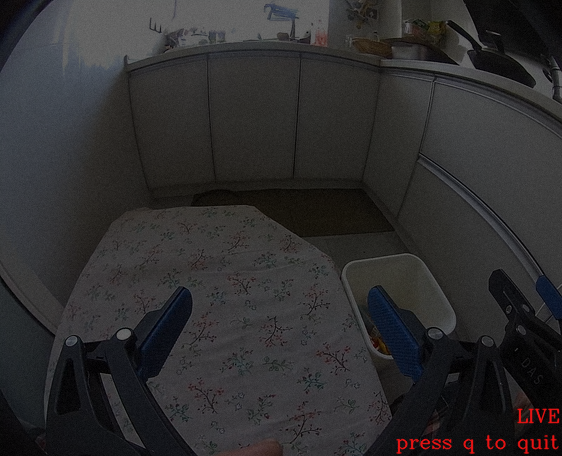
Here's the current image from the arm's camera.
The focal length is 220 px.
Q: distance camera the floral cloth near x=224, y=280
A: 15.5 inches
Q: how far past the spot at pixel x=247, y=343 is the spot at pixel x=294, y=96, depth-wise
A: 21.2 inches
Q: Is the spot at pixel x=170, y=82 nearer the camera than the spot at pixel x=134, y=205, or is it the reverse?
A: the spot at pixel x=170, y=82
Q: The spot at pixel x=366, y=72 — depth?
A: 30.3 inches
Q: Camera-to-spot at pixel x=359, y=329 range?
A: 12.5 inches
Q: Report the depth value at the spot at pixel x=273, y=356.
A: 11.2 inches
